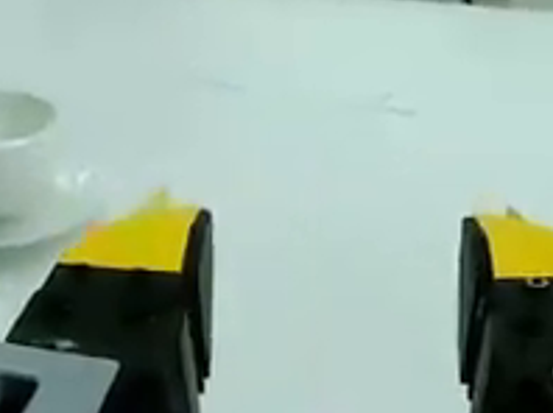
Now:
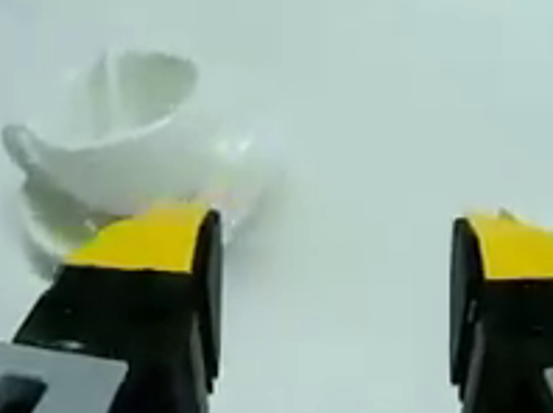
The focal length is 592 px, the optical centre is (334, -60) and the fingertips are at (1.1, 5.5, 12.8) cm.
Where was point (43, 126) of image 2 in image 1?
out of view
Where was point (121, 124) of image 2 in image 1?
out of view
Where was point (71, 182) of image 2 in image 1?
out of view
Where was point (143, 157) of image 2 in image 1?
out of view
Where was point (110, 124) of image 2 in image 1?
out of view
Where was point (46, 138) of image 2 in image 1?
out of view
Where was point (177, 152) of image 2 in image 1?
[26, 171]
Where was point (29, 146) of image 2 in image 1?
out of view
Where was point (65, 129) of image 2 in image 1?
out of view
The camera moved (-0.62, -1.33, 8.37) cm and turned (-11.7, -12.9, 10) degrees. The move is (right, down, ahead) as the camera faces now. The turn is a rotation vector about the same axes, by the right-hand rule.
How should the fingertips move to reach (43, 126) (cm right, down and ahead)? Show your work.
In image 1: out of view, so can't triangulate
Estimated depth ≈ 26.5 cm
Right of the camera ≈ -14.8 cm
Down from the camera ≈ 9.5 cm
From the fingertips = (right, down, depth) − fingertips = (-14.8, 9.5, 26.5) − (1.1, 5.5, 12.8) = (-15.9, 4.0, 13.7) cm
Between the fingers? no
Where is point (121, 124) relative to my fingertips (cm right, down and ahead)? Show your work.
In image 1: out of view, so can't triangulate
Estimated depth ≈ 31.6 cm
Right of the camera ≈ -12.4 cm
Down from the camera ≈ 10.7 cm
From the fingertips = (right, down, depth) − fingertips = (-12.4, 10.7, 31.6) − (1.1, 5.5, 12.8) = (-13.5, 5.2, 18.8) cm
Between the fingers? no
